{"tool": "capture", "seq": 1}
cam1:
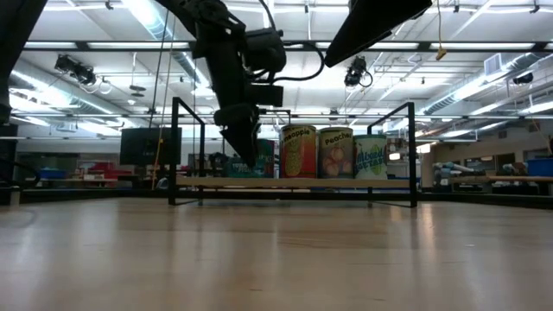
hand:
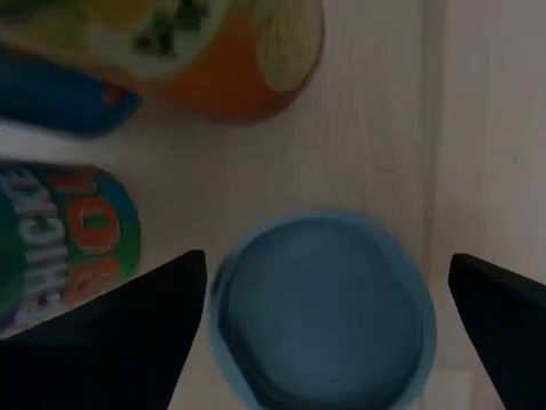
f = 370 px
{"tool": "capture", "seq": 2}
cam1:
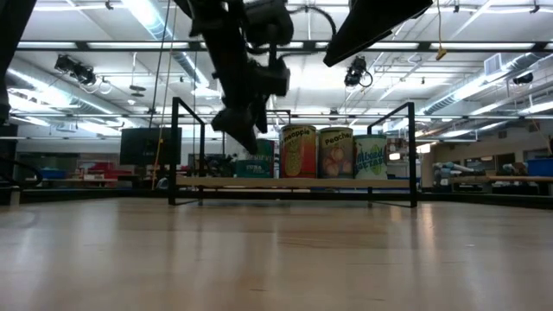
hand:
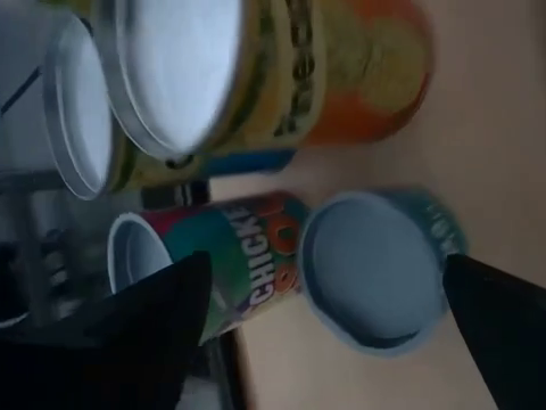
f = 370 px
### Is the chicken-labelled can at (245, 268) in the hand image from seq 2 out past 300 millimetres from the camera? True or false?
false

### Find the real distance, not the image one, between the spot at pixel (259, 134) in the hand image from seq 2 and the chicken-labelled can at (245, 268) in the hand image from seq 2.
approx 61 millimetres

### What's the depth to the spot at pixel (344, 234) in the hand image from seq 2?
Roughly 144 millimetres.

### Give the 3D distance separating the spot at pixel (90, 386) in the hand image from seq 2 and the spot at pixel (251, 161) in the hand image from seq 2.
It comes to 128 millimetres.

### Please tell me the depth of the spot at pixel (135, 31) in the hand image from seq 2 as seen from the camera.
Somewhere near 97 millimetres.

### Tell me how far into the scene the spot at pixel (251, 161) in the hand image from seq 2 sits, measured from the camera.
173 millimetres or so.

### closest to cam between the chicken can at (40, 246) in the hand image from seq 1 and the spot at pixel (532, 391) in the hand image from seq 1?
That would be the spot at pixel (532, 391) in the hand image from seq 1.

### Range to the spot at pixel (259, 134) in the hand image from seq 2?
100 millimetres, roughly.

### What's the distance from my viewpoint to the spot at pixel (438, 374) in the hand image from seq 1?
Maybe 161 millimetres.

